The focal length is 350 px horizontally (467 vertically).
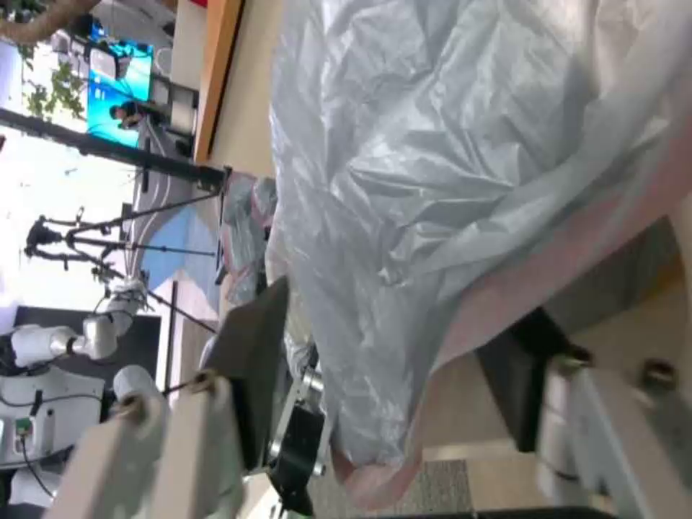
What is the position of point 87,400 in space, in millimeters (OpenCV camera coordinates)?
(-1004, 404, 1341)

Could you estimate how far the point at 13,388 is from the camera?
120.7 cm

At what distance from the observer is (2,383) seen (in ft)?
3.904

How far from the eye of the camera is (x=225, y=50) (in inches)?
13.58

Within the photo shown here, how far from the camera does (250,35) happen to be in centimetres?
34.3

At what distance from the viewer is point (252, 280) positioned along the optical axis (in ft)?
3.906

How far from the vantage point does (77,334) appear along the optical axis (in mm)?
1194

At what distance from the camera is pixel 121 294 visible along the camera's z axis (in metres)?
1.408

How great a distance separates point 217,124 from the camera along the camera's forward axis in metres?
0.421

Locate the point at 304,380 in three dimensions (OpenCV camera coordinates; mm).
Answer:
(-31, 66, 261)

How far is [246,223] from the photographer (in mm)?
1166
